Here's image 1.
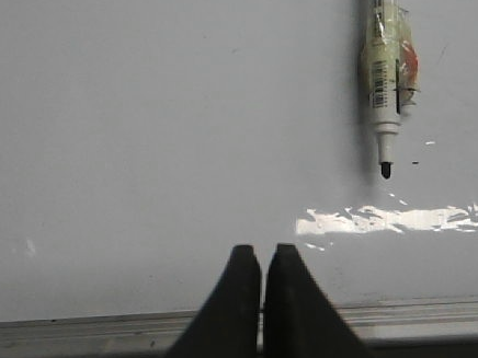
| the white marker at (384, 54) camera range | 25.8 cm. |
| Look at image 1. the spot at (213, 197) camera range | 28.2 cm. |
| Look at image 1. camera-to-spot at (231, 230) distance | 28.1 cm. |
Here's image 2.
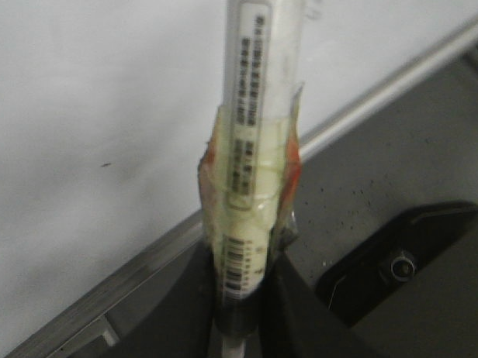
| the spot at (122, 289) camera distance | 24.3 cm. |
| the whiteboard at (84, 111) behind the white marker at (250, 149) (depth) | 8.5 cm. |
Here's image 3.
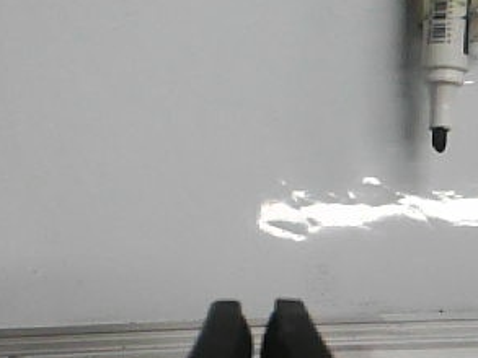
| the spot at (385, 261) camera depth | 27.1 cm. |
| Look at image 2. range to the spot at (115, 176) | 19.0 cm. |
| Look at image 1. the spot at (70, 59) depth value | 29.3 cm. |
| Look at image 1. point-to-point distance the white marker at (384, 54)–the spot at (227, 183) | 10.3 cm. |
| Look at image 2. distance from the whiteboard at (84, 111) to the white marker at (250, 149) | 11.0 cm. |
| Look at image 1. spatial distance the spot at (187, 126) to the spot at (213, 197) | 4.0 cm. |
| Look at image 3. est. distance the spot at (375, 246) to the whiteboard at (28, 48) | 13.5 cm. |
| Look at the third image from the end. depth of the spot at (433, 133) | 27.8 cm. |
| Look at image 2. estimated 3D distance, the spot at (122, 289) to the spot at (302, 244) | 83.5 cm. |
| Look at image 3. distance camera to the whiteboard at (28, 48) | 27.2 cm. |
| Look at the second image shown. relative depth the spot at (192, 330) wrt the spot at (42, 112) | -7.8 cm. |
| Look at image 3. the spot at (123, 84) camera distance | 27.2 cm. |
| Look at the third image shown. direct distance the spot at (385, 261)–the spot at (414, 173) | 3.1 cm. |
